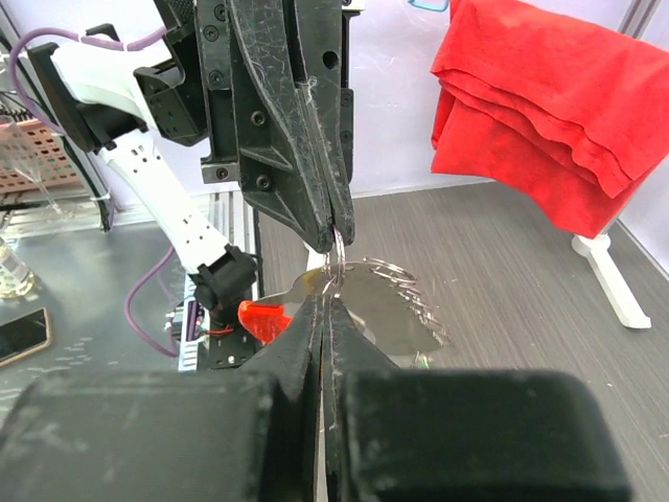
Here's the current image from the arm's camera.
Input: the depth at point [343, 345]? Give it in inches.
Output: 3.8 inches
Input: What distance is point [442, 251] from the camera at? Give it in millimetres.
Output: 769 millimetres
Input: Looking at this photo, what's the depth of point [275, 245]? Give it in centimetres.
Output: 78.8 centimetres
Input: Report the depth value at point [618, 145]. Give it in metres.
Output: 0.493 metres
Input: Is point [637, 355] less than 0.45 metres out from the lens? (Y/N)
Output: N
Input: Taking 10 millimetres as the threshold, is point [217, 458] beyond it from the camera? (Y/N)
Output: Y
